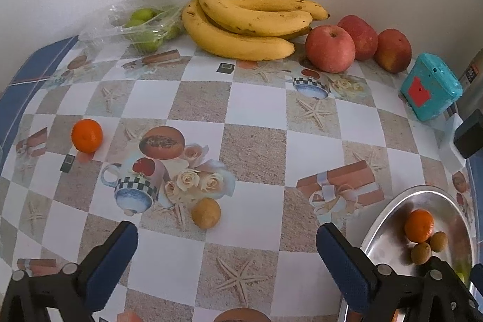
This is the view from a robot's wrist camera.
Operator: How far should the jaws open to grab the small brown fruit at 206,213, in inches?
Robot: about 1 in
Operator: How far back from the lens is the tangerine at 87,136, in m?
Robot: about 0.21 m
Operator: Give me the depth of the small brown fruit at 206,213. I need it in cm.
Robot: about 17 cm
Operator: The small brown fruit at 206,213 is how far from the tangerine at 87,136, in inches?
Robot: about 6 in
